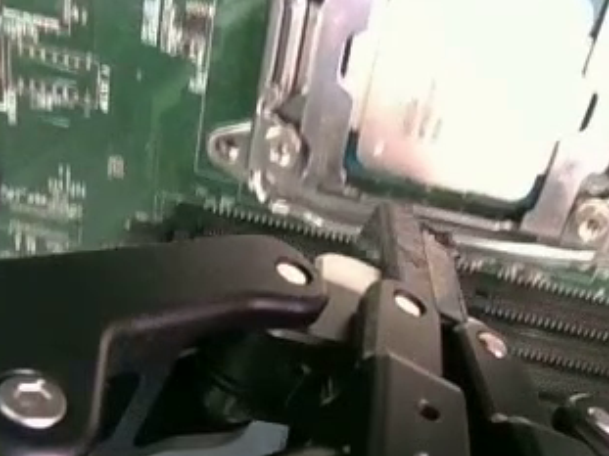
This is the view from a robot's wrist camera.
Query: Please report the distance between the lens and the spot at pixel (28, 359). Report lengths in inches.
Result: 2.9 in
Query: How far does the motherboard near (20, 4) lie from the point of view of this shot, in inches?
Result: 6.8 in
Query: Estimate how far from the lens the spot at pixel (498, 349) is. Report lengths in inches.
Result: 4.9 in
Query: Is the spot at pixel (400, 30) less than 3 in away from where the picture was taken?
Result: nope
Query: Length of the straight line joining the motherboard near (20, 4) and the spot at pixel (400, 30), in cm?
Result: 8.2 cm
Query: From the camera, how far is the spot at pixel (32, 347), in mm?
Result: 76 mm
